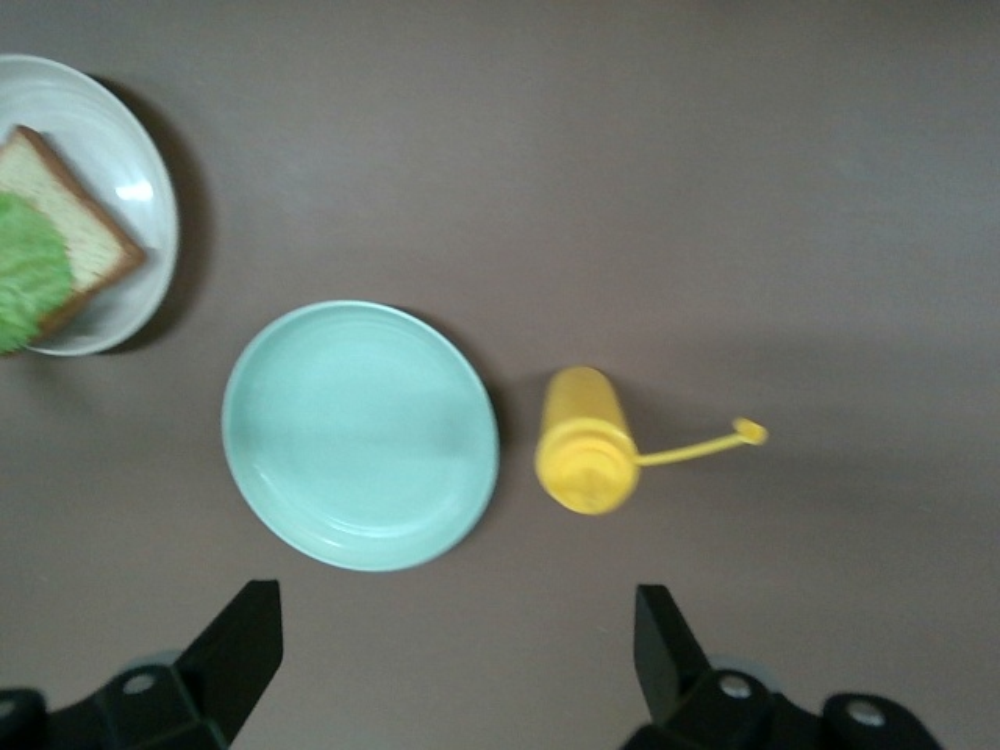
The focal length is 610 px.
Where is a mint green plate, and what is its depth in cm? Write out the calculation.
Position in the image: (363, 444)
Edges: (224, 435), (497, 435)
Size in pixels = 497 − 224 = 273 px
Physical size ≈ 19.8 cm
Depth = focal length × physical size ÷ size in pixels = 610 × 19.8 ÷ 273 = 44.2 cm
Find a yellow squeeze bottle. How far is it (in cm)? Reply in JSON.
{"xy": [588, 461], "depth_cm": 27.7}
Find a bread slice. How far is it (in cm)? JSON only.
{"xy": [102, 253], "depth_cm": 41.8}
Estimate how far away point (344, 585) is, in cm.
48.0
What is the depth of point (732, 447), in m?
0.419
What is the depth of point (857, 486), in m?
0.415
